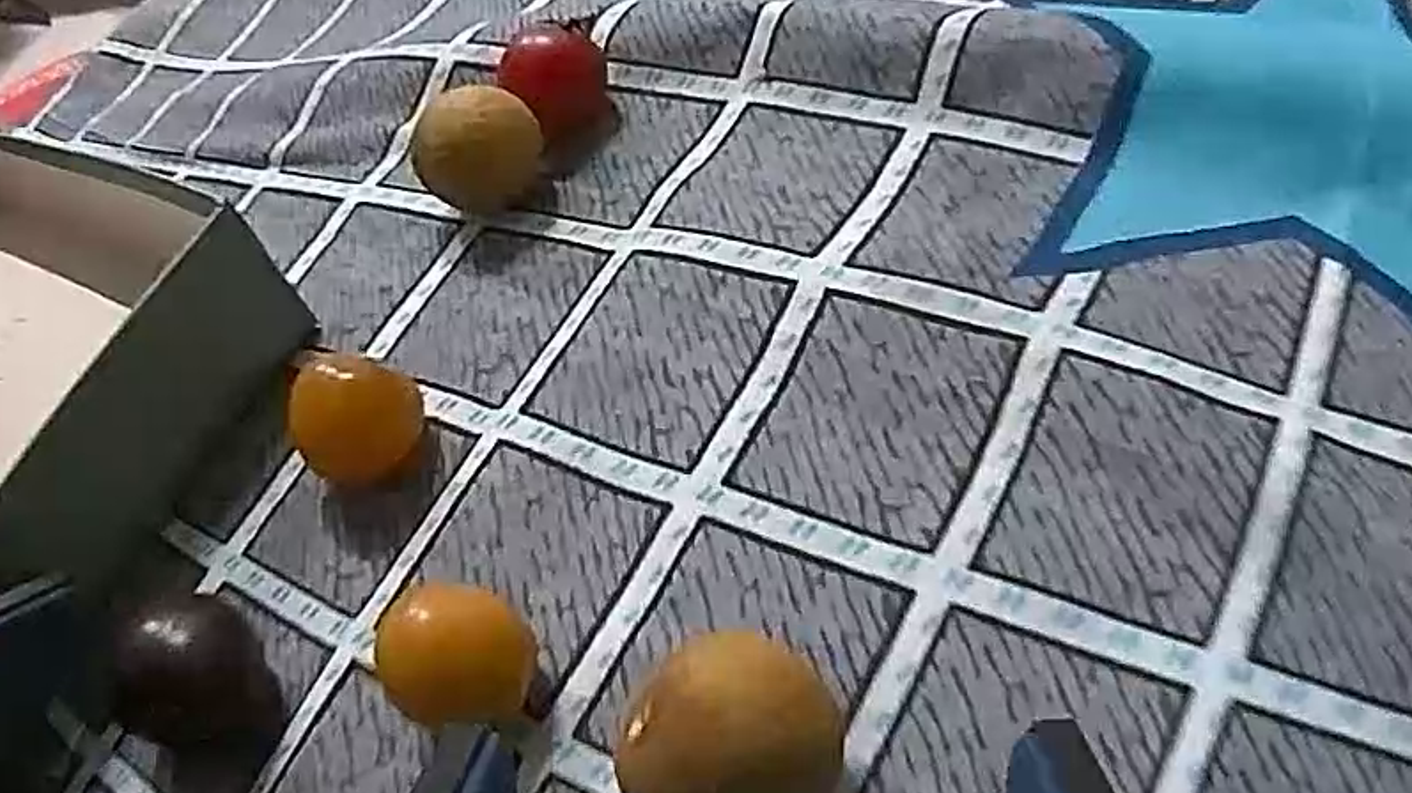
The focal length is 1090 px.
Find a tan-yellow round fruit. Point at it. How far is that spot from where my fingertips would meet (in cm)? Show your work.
Where the fingertips would meet: pixel (765, 775), depth: about 12.9 cm
Tan-yellow round fruit: pixel (729, 733), depth: about 11.7 cm
Ahead = object depth - fingertip depth = 11.7 - 12.9 = -1.2 cm
Right of the fingertips: about -0.4 cm
Down from the fingertips: about -0.8 cm
Total distance = sqrt(ahead^2 + right^2 + down^2) = sqrt((-1.2)^2 + (-0.4)^2 + (-0.8)^2) = 1.5 cm
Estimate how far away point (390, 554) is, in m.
0.169
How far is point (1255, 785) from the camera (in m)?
0.117
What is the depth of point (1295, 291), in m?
0.153
